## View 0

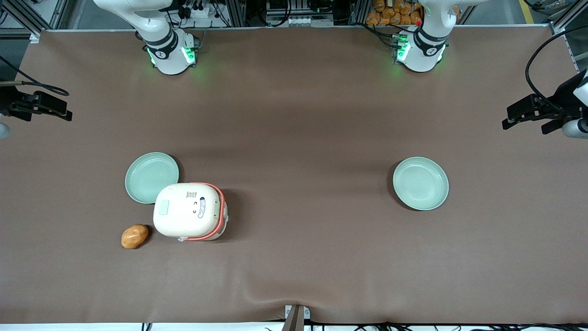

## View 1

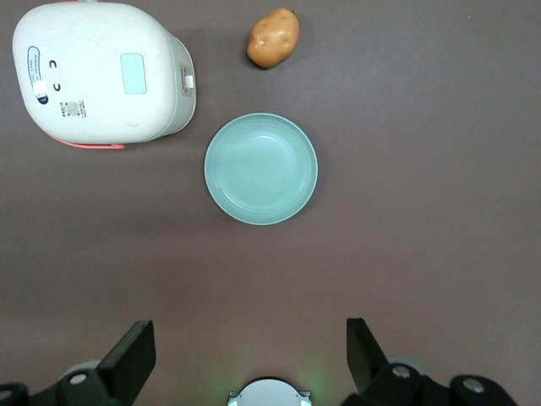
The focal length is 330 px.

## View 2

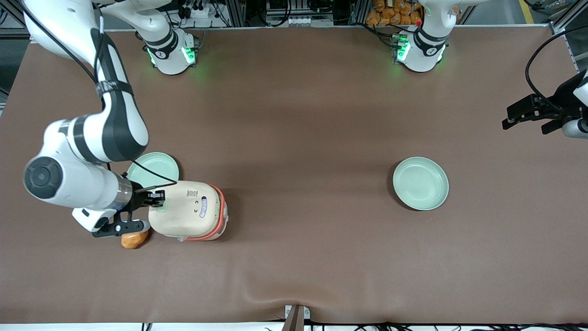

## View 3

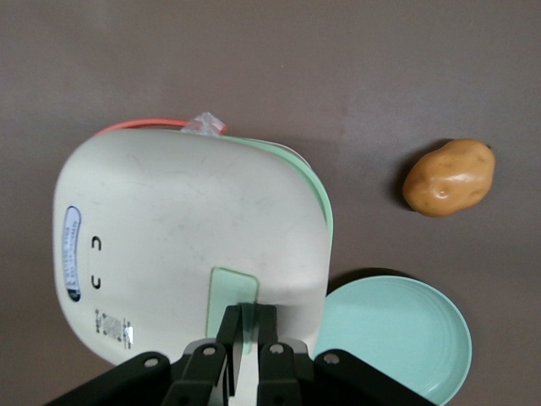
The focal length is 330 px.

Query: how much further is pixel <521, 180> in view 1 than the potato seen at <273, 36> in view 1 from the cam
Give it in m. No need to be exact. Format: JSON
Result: {"answer_m": 0.11}
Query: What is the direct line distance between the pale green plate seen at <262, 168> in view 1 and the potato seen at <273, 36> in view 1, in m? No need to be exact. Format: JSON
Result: {"answer_m": 0.21}
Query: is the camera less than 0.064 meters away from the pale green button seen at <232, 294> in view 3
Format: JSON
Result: {"answer": false}
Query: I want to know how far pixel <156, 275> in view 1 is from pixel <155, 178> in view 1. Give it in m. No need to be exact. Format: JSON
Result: {"answer_m": 0.20}
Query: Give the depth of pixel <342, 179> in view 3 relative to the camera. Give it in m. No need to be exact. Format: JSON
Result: {"answer_m": 0.37}
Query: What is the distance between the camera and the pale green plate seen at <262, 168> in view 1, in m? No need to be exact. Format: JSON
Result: {"answer_m": 0.59}
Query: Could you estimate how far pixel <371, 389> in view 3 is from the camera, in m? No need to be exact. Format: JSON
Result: {"answer_m": 0.09}
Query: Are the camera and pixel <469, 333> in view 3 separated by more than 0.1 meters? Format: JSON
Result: {"answer": true}
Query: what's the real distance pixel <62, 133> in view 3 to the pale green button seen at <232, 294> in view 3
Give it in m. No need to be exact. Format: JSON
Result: {"answer_m": 0.36}
